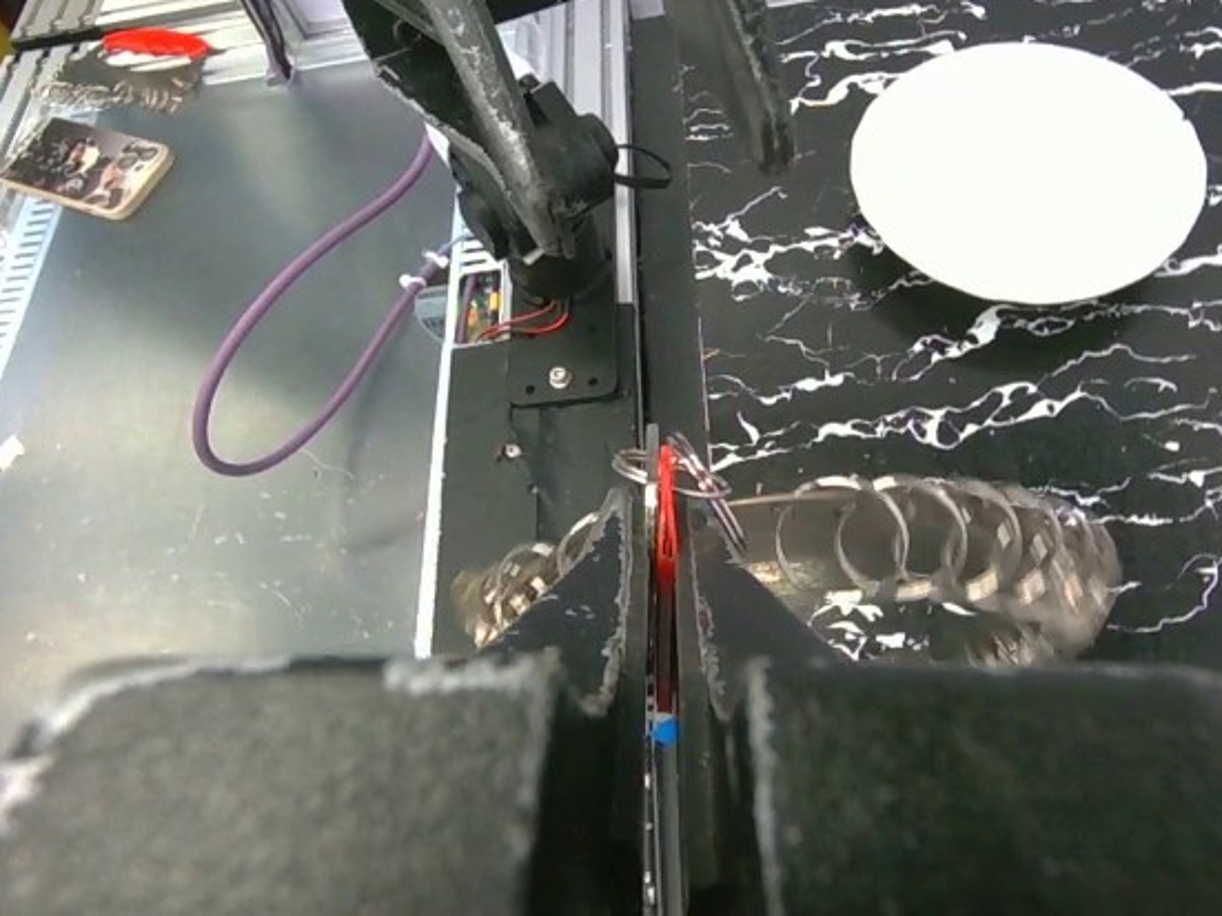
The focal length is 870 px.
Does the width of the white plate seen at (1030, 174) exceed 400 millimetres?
No.
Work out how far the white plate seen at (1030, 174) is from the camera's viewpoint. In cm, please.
55.9
